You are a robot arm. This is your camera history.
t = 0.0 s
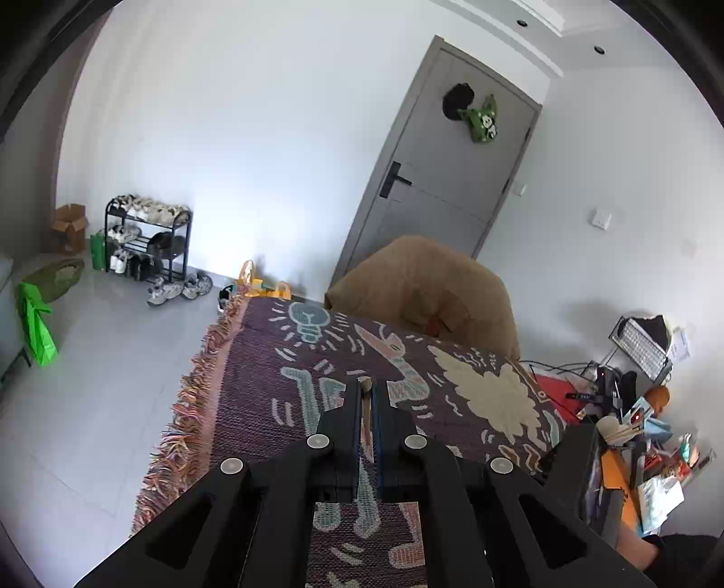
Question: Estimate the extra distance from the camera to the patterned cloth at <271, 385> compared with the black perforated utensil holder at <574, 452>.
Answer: 17.7 cm

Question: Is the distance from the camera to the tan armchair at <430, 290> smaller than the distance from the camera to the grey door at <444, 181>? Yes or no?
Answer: yes

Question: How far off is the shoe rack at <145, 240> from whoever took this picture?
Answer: 132.9 cm

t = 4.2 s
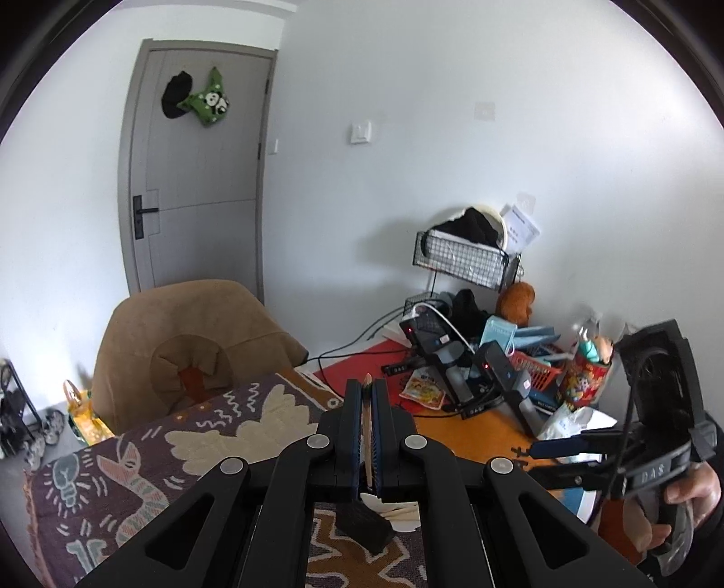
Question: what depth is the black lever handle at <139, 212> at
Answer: 100.5 cm

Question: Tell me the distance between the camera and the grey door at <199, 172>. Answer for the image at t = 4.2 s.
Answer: 117.3 cm

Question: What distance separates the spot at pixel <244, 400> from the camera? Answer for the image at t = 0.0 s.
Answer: 29.0 cm

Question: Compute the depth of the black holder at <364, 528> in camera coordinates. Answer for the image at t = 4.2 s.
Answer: 23.7 cm

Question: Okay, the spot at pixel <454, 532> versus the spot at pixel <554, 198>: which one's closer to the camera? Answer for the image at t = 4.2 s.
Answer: the spot at pixel <454, 532>

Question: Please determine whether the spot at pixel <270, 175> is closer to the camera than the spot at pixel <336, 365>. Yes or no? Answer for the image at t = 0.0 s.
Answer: no

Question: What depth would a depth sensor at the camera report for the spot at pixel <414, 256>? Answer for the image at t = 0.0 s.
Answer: 73.7 cm

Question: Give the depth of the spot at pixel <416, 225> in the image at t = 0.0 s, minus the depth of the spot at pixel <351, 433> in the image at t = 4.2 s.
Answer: 158.3 cm

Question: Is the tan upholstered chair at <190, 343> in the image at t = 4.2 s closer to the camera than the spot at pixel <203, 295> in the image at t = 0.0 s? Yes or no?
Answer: yes

